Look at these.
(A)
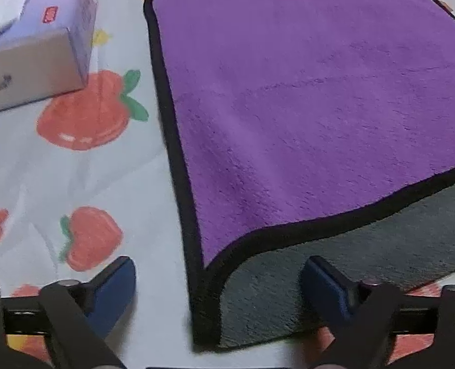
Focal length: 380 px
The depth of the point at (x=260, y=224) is 187 mm.
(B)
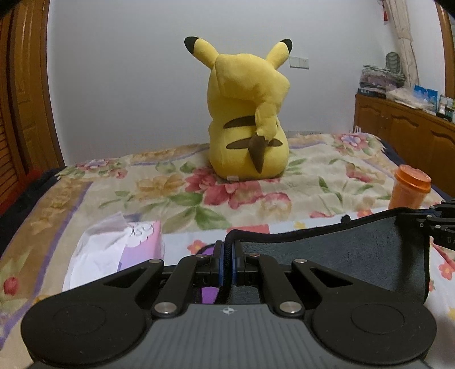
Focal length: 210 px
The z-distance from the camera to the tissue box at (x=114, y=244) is 251 mm.
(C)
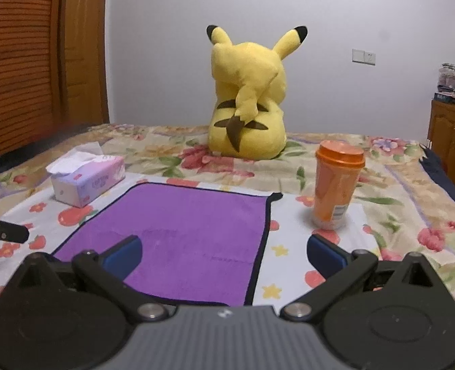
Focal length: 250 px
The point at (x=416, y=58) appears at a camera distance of 1220 mm.
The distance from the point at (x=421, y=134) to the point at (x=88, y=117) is 2587 mm.
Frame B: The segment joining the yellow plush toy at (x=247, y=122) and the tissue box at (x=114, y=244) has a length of 432 mm.
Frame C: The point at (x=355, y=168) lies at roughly 337 mm from the camera.
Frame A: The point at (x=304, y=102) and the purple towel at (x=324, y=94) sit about 18 mm from each other.
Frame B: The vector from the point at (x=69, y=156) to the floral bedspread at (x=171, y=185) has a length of 1470 mm.
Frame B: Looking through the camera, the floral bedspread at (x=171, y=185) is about 591 mm away.
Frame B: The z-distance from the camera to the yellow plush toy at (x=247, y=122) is 531 mm.
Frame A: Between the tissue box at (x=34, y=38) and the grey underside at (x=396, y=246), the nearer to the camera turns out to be the grey underside.
